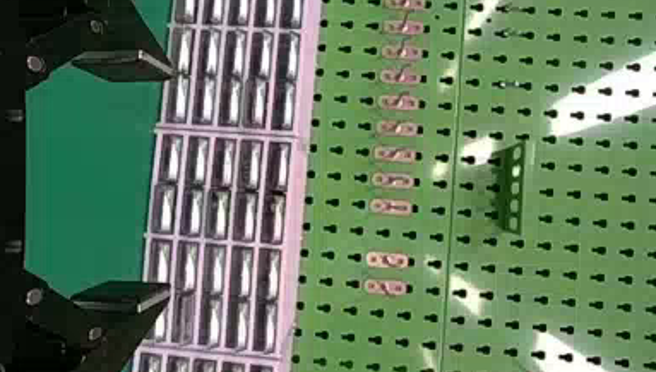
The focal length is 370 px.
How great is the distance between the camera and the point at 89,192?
454 millimetres

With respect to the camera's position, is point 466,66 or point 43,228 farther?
point 466,66

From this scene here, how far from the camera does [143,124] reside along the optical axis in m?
0.545

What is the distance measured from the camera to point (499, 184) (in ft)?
2.241

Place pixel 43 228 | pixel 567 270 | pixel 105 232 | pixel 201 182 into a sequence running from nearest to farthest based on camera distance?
1. pixel 43 228
2. pixel 105 232
3. pixel 201 182
4. pixel 567 270

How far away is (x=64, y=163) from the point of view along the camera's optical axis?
414mm

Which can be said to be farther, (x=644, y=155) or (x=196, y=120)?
(x=644, y=155)

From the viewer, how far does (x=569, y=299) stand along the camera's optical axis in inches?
26.27

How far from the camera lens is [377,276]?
27.12 inches

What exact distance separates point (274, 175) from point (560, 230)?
20.89 inches

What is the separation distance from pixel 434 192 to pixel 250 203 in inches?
13.52

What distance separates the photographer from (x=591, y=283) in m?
0.661

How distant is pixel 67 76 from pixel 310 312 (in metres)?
0.525

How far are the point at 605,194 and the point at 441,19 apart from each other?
45.1cm

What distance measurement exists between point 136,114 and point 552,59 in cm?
73.1

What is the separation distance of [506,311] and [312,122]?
0.504 m

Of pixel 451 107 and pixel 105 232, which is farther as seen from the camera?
pixel 451 107

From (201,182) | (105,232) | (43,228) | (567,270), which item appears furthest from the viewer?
(567,270)

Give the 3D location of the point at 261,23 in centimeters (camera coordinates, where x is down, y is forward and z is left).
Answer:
(-25.7, 58.1, 10.5)

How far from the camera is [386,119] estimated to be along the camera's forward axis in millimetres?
703

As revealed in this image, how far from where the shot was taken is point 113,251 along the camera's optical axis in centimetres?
50.3

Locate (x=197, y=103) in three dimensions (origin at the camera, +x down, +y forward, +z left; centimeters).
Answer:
(-12.8, 57.6, 20.2)

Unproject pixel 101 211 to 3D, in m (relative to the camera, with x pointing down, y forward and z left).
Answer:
(0.033, 0.476, 0.289)
